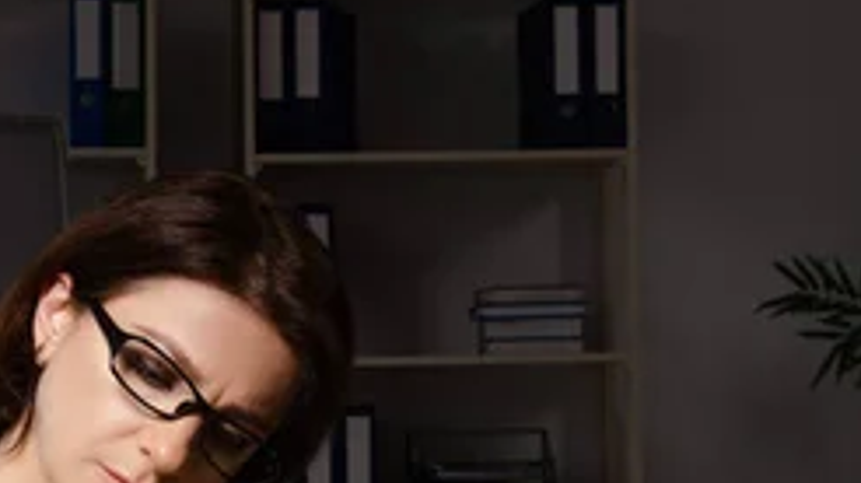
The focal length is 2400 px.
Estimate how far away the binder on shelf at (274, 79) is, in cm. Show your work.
Edge pixels: (272, 6), (271, 150)
Physical size ~ 27.5 cm
Size in the image = sqrt((272 - 271)**2 + (150 - 6)**2) = 144 px
Depth = focal length * physical size / size in the image = 2400 * 27.5 / 144 = 458.3 cm
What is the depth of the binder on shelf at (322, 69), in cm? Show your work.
Edge pixels: (323, 4), (322, 151)
Physical size ~ 28.2 cm
Size in the image = sqrt((323 - 322)**2 + (151 - 4)**2) = 147 px
Depth = focal length * physical size / size in the image = 2400 * 28.2 / 147 = 460.4 cm
